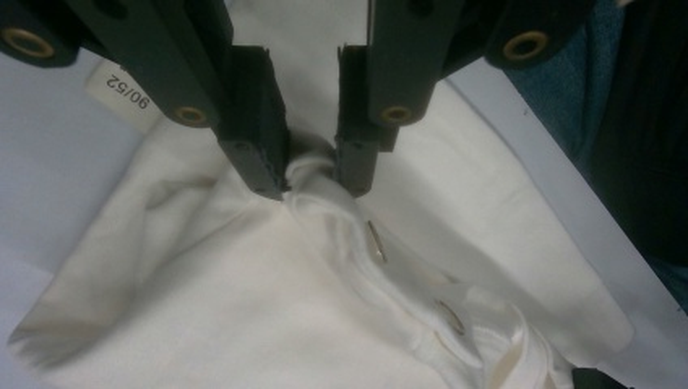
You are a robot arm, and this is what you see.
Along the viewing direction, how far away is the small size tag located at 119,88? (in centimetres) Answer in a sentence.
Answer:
The camera sees the small size tag located at 119,88 at a depth of 12.0 cm.
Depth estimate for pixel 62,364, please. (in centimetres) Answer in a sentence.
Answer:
The depth of pixel 62,364 is 9.1 cm.
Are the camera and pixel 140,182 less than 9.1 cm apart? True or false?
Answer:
False
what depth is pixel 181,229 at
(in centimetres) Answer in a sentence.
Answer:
The image puts pixel 181,229 at a depth of 12.7 cm.
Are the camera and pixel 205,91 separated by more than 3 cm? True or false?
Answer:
True
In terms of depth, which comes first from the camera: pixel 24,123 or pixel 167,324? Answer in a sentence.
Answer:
Of pixel 24,123 and pixel 167,324, the lower depth value goes to pixel 167,324.
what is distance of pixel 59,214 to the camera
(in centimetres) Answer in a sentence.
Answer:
Seen from the camera, pixel 59,214 lies at a depth of 13.4 cm.
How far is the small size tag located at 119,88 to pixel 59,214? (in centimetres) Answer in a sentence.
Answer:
The distance from the small size tag located at 119,88 to pixel 59,214 is 5.6 cm.
